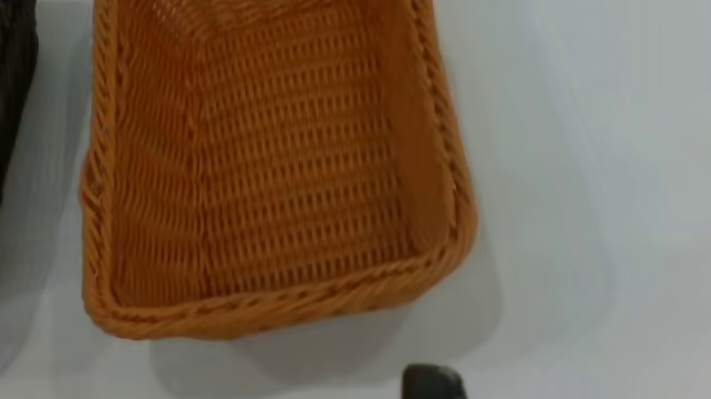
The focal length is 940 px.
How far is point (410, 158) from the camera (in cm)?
53.1
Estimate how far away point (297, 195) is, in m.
0.563
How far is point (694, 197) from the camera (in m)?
0.521
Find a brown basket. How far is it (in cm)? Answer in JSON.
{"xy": [272, 102], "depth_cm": 60.4}
